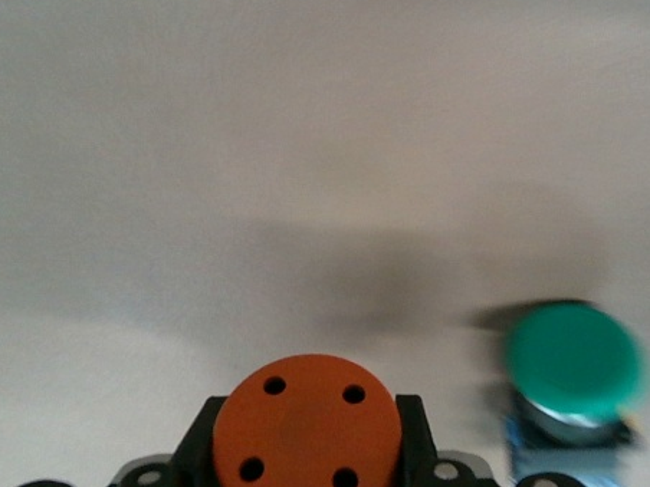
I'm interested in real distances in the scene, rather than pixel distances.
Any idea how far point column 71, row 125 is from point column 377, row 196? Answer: Best guess: 0.084 m.
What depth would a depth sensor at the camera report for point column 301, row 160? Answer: Roughly 0.148 m from the viewpoint.
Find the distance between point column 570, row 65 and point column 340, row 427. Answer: That's roughly 0.100 m.
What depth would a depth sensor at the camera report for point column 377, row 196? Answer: Point column 377, row 196 sits about 0.152 m away.
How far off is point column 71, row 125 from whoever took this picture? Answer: About 0.148 m from the camera.
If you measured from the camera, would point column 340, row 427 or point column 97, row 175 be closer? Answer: Point column 340, row 427 is nearer.
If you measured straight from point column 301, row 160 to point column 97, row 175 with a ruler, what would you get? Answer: About 0.058 m apart.
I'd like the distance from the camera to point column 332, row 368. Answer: That's 0.146 m.
